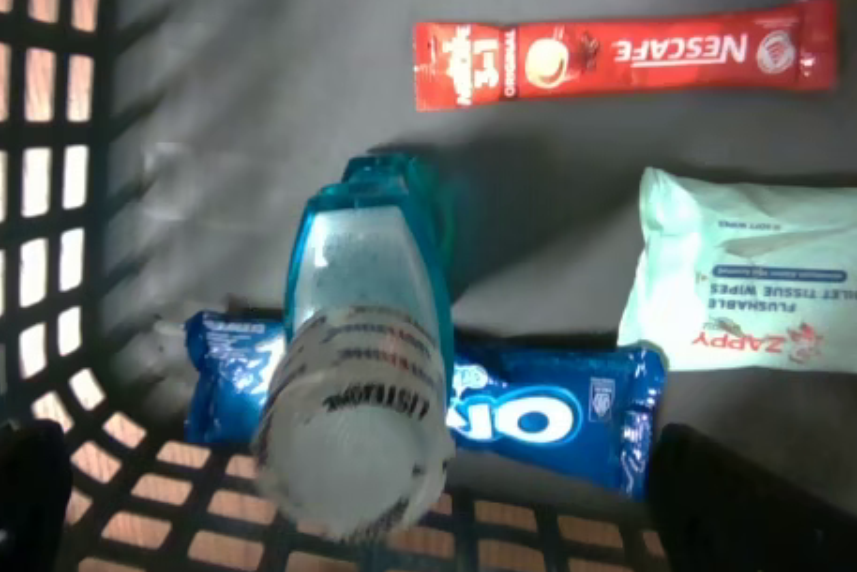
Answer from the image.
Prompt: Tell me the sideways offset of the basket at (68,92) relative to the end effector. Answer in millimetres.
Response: 110 to the left

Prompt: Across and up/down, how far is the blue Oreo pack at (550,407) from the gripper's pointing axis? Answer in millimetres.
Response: 80 to the right; 96 down

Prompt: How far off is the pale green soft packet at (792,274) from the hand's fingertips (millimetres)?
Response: 220

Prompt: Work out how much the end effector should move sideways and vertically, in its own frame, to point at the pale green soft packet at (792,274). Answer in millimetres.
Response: 170 to the right; 42 down

